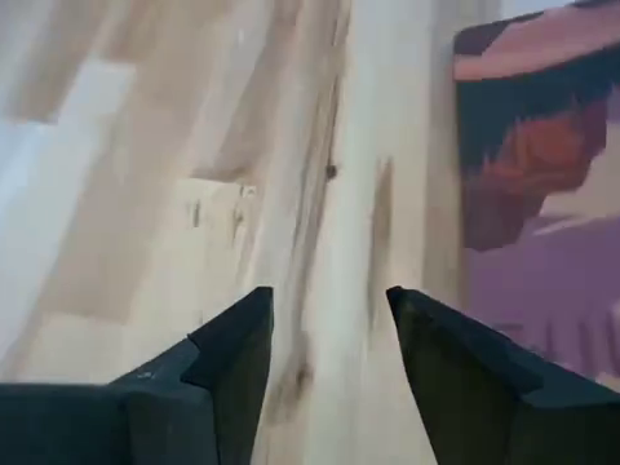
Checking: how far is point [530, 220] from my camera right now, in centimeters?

20.4 centimeters

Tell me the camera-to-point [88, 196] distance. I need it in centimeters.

22.8 centimeters

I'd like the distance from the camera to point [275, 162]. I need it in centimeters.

23.2 centimeters

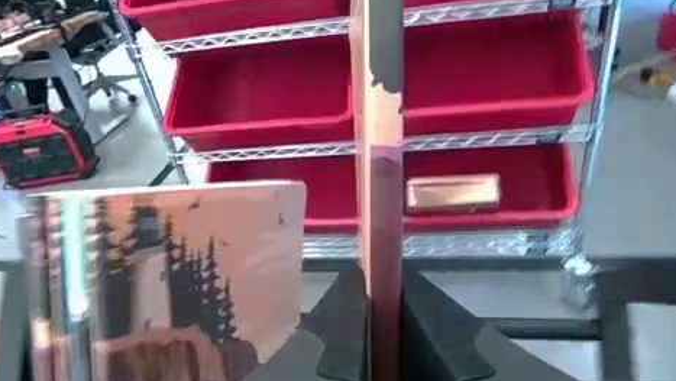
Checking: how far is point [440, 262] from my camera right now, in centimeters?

148.1 centimeters

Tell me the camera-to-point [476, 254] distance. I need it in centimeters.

143.9 centimeters

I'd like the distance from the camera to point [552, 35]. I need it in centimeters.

126.7 centimeters

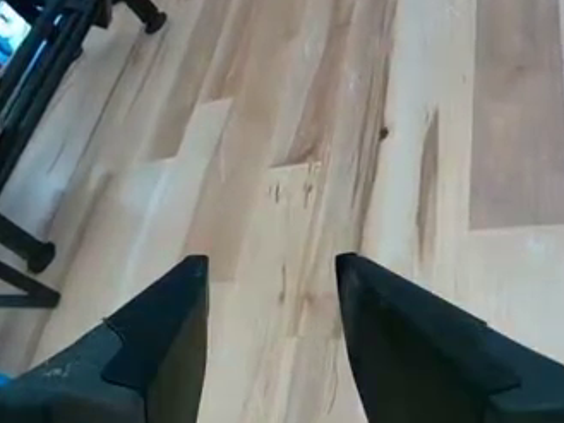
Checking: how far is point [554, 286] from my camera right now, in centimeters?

24.5 centimeters

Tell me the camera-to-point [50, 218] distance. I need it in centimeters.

47.6 centimeters

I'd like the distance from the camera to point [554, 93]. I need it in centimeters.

29.5 centimeters

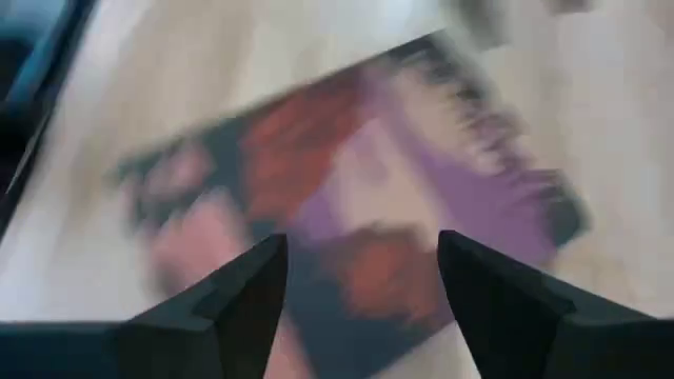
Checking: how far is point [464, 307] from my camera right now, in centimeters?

9.0 centimeters

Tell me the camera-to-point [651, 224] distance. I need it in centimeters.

20.4 centimeters

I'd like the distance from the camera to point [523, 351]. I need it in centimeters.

6.7 centimeters

